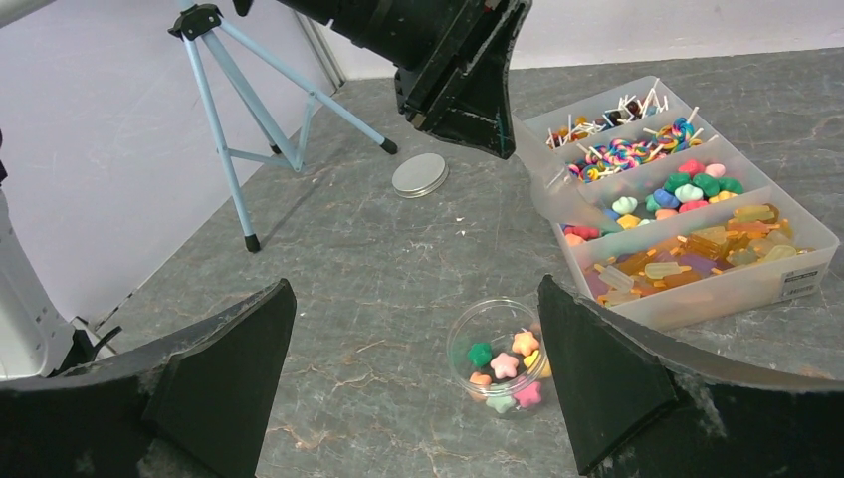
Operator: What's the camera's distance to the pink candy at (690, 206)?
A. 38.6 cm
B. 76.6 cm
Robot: A.
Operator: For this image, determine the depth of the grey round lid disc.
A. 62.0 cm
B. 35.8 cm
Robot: A.
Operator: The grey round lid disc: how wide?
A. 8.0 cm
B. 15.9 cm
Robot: A.
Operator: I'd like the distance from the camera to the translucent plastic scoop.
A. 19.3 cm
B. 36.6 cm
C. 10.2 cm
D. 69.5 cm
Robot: B.
